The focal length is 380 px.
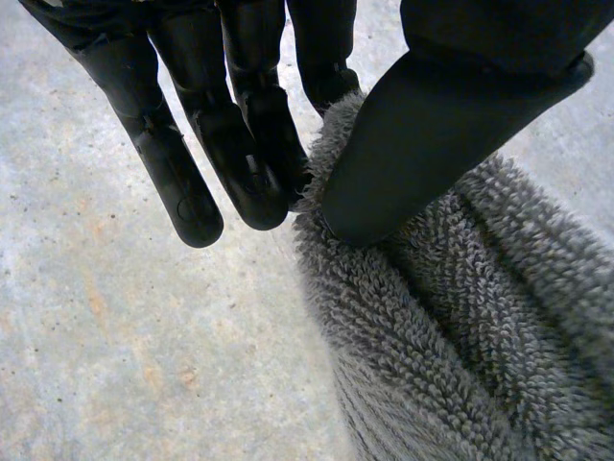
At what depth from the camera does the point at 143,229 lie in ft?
2.349

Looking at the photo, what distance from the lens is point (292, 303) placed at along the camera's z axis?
2.325 ft

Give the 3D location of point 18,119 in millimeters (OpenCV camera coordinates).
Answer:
(-581, -229, 750)

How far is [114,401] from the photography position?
0.617 metres

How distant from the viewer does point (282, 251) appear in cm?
73.9

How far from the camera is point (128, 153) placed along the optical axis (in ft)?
2.495

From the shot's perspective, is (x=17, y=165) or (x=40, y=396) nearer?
(x=40, y=396)

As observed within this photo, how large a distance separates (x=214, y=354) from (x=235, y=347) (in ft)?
0.126

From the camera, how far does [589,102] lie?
3.188 ft

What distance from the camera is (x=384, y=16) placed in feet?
3.181

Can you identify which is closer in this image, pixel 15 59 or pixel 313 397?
pixel 313 397

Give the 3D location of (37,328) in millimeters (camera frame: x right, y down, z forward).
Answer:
(-461, 163, 637)

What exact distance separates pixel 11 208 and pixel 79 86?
0.290 metres

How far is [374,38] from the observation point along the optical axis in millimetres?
946

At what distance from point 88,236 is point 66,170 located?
0.148 metres

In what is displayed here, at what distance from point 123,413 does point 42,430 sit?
12.0cm

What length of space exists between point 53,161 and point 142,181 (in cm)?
17.6

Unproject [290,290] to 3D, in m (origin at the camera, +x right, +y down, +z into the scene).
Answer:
(-0.034, 0.108, 0.717)

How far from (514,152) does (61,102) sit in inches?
40.00

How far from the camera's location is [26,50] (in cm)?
80.3
